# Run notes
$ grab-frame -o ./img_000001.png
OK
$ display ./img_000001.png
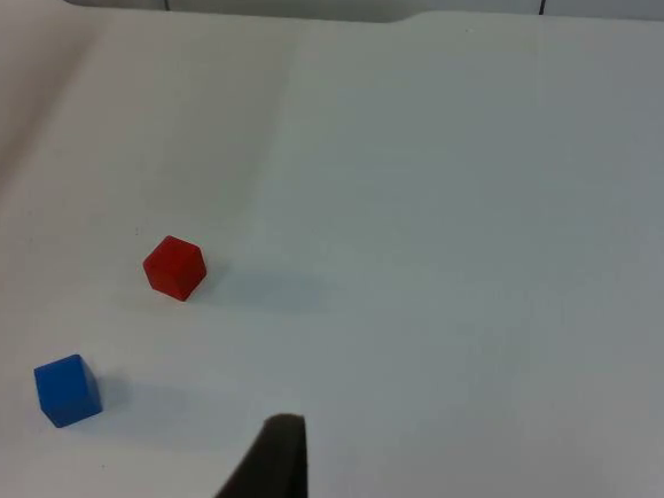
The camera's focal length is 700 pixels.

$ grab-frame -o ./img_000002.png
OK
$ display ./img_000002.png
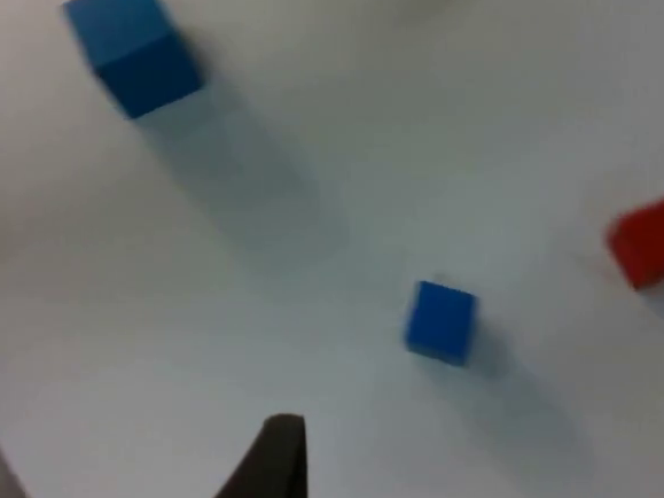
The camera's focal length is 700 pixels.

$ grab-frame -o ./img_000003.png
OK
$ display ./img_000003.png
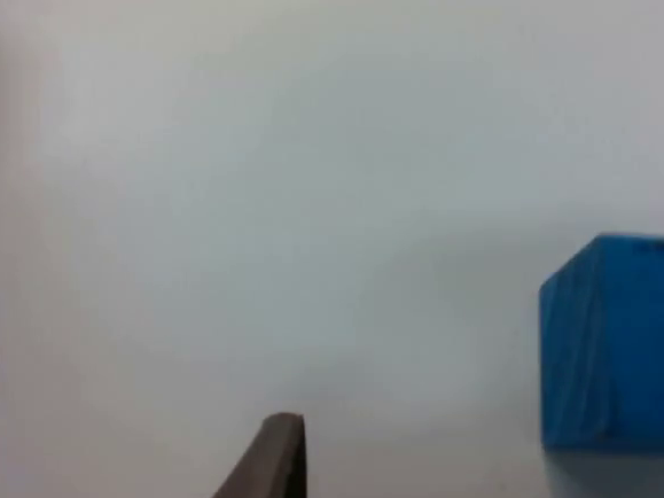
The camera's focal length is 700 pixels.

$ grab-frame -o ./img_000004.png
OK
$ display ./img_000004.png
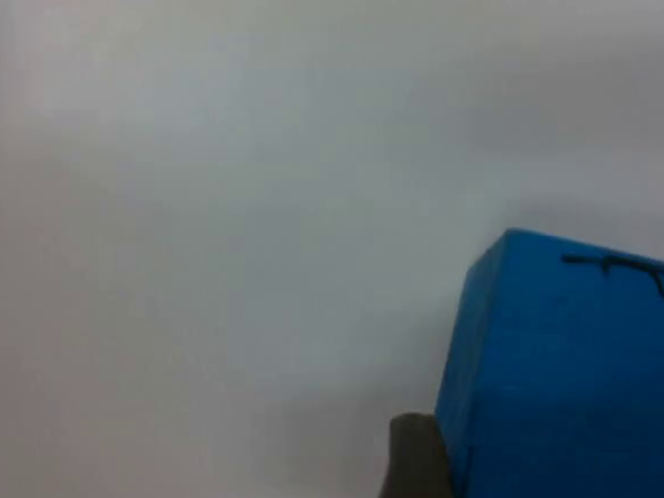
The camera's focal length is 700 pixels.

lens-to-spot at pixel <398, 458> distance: 0.096 metres
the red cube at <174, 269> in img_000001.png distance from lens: 0.478 metres
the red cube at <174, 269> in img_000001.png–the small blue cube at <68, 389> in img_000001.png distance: 0.106 metres
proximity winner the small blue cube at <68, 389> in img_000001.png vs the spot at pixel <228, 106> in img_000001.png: the small blue cube at <68, 389> in img_000001.png
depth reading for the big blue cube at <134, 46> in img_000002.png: 0.361 metres
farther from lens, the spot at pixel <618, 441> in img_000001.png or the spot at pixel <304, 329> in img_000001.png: the spot at pixel <304, 329> in img_000001.png
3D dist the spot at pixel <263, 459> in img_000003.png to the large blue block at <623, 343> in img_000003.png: 0.102 metres
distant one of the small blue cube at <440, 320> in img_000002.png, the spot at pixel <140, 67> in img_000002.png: the spot at pixel <140, 67> in img_000002.png
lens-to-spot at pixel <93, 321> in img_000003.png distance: 0.212 metres
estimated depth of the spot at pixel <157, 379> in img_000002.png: 0.350 metres
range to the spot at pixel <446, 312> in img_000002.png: 0.320 metres
